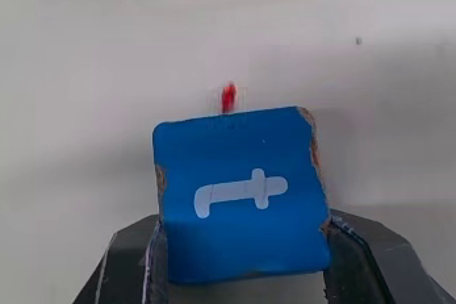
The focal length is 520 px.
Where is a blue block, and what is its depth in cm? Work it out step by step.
Location: (242, 199)
Endpoints: (233, 115), (251, 276)
Apparent size = sqrt((251 - 233)^2 + (276 - 115)^2) = 162 px
True size ≈ 3.1 cm
Distance from the camera = focal length * true size / apparent size = 520 * 3.1 / 162 = 10.0 cm
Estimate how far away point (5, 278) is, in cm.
10.8
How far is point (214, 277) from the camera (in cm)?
9.1
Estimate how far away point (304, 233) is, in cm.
9.1
